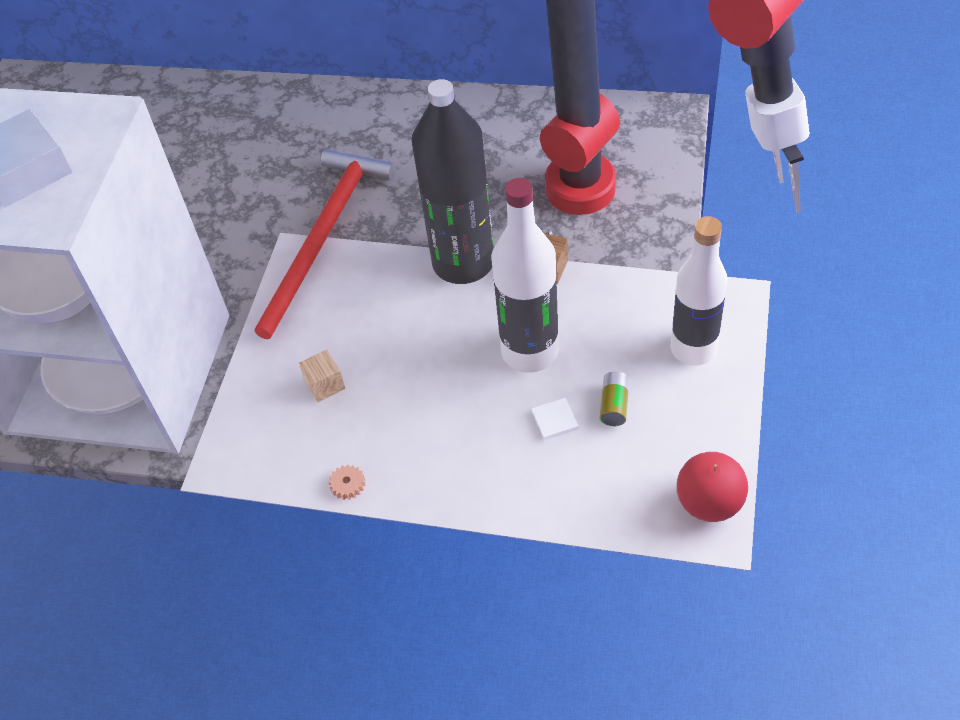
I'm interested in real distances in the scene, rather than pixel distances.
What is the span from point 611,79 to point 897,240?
3.955ft

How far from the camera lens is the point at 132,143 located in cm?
129.5

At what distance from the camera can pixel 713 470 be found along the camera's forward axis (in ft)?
4.386

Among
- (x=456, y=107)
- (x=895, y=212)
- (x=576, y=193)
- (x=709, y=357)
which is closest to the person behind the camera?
(x=456, y=107)

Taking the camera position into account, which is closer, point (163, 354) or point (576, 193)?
point (163, 354)

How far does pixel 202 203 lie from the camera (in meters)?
1.755

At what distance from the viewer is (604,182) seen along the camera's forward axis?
167.0cm

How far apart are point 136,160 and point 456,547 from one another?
4.109 ft

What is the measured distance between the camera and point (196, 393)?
1536mm

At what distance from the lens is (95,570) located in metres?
2.389

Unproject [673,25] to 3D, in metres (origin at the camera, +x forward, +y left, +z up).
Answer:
(1.718, -0.281, 0.486)

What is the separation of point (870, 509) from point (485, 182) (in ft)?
4.078

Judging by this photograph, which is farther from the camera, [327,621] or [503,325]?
[327,621]

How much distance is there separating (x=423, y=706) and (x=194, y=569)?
55.5 cm

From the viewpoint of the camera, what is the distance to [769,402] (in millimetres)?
2503

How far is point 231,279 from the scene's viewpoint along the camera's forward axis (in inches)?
65.46

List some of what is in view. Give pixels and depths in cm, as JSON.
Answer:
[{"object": "gear", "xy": [349, 487], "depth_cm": 143.4}, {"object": "bottle", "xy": [453, 188], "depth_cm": 147.3}]

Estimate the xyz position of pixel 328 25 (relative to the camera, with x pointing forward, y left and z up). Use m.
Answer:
(1.821, 0.233, 0.515)
